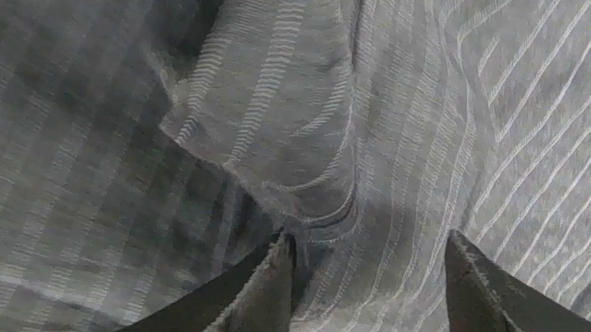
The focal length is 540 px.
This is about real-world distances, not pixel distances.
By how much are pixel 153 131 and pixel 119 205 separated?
0.029 m

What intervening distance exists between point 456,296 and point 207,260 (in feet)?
0.368

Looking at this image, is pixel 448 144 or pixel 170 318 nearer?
pixel 170 318

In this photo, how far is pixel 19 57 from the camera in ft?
0.551

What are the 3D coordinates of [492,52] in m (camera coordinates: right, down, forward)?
(0.071, -0.041, 0.184)

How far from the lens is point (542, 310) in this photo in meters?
0.084

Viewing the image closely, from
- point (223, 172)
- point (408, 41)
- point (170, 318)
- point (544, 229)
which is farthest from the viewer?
point (544, 229)

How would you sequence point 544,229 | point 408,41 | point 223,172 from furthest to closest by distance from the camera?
point 544,229 → point 223,172 → point 408,41

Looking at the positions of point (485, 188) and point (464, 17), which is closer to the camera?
point (464, 17)

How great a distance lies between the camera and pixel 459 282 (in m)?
0.115

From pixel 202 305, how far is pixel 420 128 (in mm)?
113

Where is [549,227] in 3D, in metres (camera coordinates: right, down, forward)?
(0.113, 0.027, 0.225)

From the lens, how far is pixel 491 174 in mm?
206

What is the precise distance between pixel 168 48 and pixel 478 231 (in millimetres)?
141

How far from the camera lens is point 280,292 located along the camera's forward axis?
12.2 cm

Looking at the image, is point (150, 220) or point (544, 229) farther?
point (544, 229)

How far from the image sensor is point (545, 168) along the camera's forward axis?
0.209 meters

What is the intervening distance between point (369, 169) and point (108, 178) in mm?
87

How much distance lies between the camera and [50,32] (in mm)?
167

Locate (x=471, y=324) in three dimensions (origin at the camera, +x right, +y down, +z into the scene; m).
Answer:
(0.035, 0.032, 0.102)

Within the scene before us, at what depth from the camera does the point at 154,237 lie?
199 mm

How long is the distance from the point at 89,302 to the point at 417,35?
0.150 m

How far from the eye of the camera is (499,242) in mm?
224
